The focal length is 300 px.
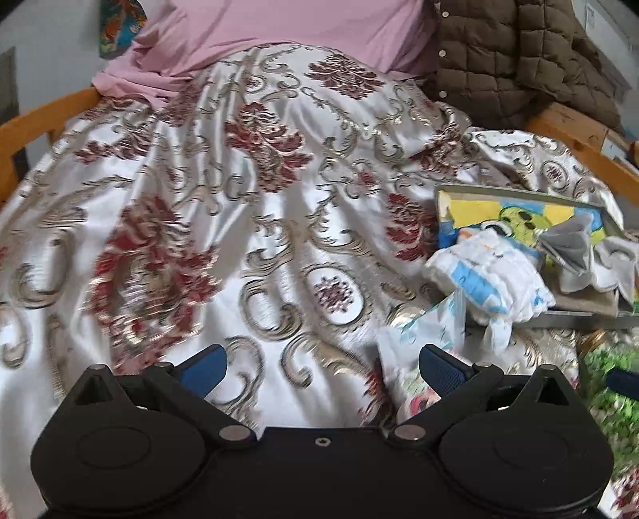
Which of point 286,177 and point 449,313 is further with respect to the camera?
point 286,177

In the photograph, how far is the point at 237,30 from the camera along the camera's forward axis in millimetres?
604

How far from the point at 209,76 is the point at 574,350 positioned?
2.561ft

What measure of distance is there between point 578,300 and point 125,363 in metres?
0.451

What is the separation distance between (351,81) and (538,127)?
0.510 m

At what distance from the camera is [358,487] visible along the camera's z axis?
0.150 ft

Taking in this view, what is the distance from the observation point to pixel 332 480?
0.157 feet

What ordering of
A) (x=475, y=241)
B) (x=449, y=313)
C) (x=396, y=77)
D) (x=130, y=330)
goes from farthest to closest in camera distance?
(x=396, y=77), (x=475, y=241), (x=449, y=313), (x=130, y=330)

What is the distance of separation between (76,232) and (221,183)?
0.204m

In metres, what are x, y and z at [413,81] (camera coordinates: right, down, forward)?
(0.314, -0.680, 0.851)

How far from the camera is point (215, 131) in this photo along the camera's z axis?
402mm

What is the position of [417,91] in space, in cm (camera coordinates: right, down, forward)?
(22.2, -44.0, 59.3)

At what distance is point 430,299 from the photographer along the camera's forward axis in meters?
0.301

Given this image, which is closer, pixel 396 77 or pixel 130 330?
pixel 130 330

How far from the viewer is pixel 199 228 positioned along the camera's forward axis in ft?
0.964

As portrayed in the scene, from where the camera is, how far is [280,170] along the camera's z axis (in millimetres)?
451

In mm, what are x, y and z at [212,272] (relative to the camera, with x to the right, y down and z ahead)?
(-103, -4, 265)

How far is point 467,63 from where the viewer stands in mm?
619

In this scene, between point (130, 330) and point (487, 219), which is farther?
point (487, 219)

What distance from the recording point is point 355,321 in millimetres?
260

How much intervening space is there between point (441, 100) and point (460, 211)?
52.0 centimetres

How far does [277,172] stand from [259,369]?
0.333 metres

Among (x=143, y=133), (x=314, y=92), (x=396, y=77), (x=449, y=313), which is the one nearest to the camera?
(x=449, y=313)
